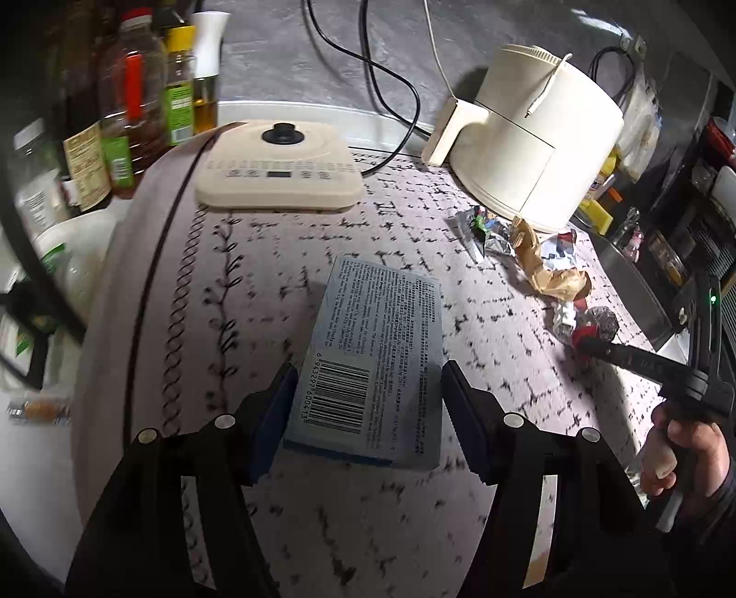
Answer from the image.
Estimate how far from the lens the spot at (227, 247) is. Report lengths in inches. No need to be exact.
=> I'd say 8 in.
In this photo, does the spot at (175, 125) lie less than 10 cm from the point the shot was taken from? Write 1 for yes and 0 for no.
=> 0
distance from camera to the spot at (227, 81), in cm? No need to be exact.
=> The spot at (227, 81) sits about 30 cm away.
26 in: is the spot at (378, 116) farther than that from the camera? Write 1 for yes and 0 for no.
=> 0
